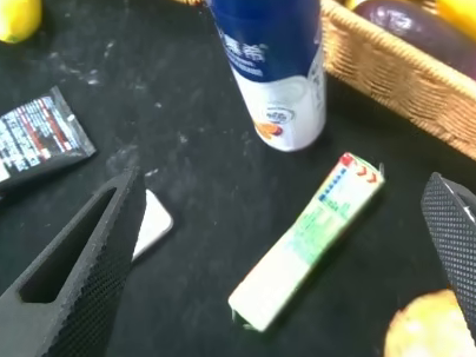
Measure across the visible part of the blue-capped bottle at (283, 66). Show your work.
Actual size ≈ 4.3 cm
Endpoints: (233, 70), (322, 64)
Apparent size = √((322 - 233)² + (70 - 64)²) = 89 px
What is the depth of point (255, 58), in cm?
16.6
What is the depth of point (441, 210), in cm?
11.6
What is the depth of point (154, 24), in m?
0.32
